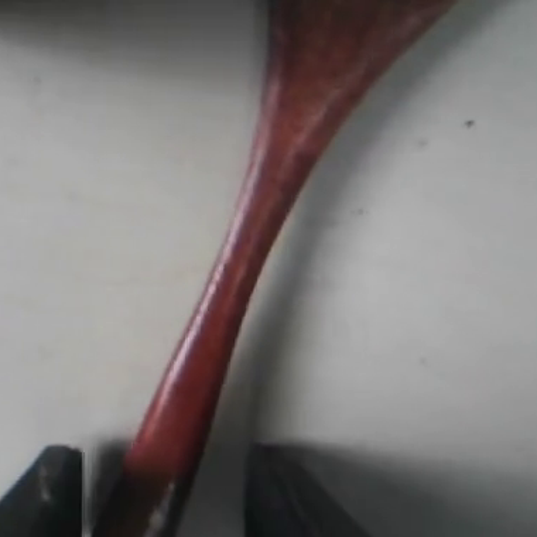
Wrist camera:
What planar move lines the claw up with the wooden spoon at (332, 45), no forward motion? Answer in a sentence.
Move 1.0 inches to the right and 2.8 inches up to align with the wooden spoon at (332, 45).
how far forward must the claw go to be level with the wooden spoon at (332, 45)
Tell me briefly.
0.3 inches in the pointing direction.
